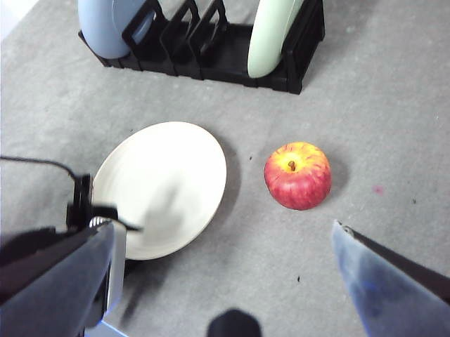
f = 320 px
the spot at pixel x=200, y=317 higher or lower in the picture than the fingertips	lower
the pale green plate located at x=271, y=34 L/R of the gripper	right
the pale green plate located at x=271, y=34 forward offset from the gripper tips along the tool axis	10.4 inches
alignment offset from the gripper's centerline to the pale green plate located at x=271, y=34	1.8 inches right; 3.2 inches up
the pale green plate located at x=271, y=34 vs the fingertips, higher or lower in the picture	higher
